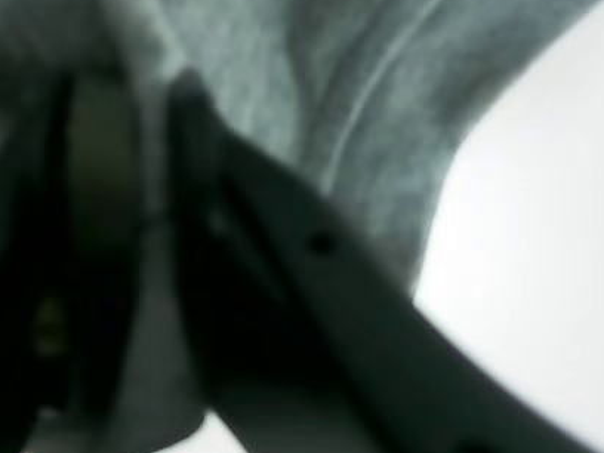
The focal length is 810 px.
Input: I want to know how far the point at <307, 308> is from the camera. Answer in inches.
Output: 3.0 in.
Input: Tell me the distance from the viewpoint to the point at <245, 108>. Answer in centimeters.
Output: 12.0 cm.
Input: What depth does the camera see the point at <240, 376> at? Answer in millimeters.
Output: 95 mm.
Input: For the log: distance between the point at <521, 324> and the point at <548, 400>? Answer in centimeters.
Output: 2.2 cm.
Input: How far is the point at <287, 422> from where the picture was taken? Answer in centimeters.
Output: 8.4 cm.
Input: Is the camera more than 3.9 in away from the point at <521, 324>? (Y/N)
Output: Y.
